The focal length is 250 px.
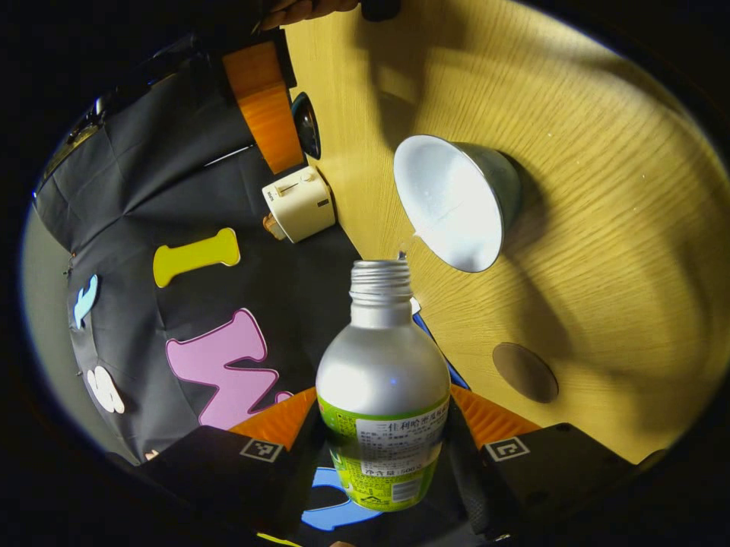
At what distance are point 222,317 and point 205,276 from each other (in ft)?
0.431

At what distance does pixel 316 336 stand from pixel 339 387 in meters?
0.494

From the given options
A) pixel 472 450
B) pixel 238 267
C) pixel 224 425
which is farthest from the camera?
pixel 238 267

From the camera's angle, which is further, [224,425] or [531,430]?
[224,425]

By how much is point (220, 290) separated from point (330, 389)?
0.602 m

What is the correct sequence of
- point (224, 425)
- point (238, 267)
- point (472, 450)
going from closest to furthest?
point (472, 450)
point (224, 425)
point (238, 267)

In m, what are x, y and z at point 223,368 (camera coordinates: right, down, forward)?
(-0.348, 0.258, 0.477)

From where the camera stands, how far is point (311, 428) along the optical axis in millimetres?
89

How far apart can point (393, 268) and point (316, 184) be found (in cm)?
50.6

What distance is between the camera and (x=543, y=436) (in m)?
0.053

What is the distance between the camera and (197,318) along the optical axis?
0.536m

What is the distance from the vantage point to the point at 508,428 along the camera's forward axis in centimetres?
7.3

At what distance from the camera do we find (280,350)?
1.743 feet

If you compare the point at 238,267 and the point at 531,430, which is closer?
the point at 531,430

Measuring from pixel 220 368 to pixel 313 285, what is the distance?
0.349 meters

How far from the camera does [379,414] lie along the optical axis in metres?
0.081

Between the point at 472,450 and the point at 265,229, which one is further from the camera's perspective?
the point at 265,229

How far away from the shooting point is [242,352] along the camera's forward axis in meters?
0.506

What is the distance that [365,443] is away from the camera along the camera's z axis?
0.082 m

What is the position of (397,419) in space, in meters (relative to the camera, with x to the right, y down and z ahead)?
(0.012, 0.067, 0.081)

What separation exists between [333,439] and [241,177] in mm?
741

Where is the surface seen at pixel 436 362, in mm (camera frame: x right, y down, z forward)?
(31, 45, 97)

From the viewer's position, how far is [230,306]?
0.562 m
